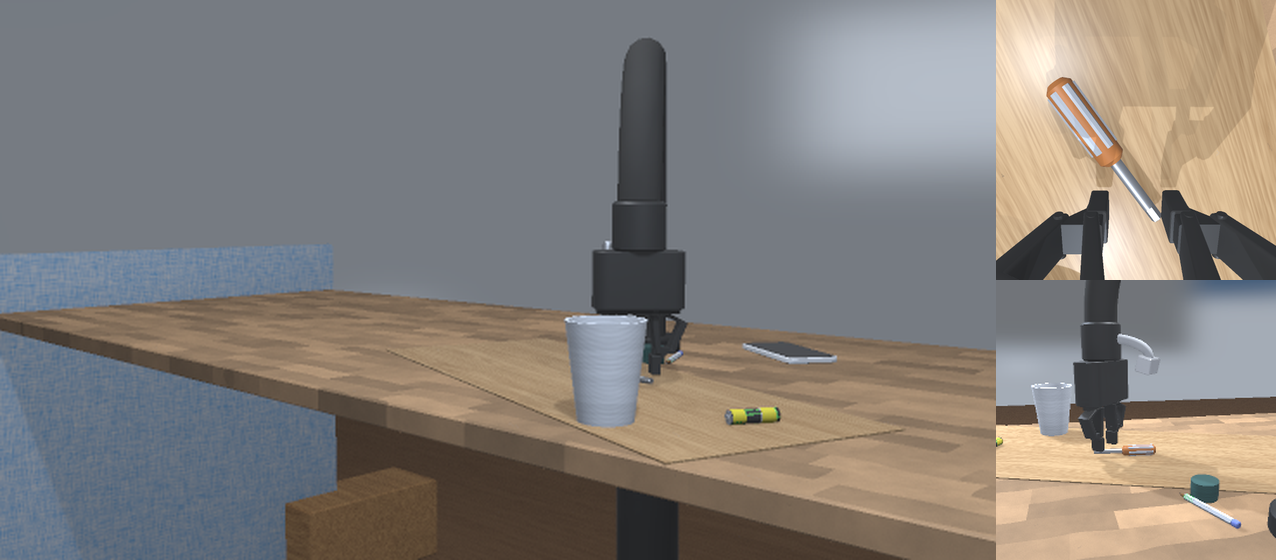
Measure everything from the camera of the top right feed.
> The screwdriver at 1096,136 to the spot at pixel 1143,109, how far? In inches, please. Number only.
1.4
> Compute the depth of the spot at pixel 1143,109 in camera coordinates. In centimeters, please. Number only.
13.6
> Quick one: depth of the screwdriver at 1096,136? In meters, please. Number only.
0.120
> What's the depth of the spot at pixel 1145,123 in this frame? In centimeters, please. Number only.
13.8
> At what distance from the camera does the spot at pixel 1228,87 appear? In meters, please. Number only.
0.136
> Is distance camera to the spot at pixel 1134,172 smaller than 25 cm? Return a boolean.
True
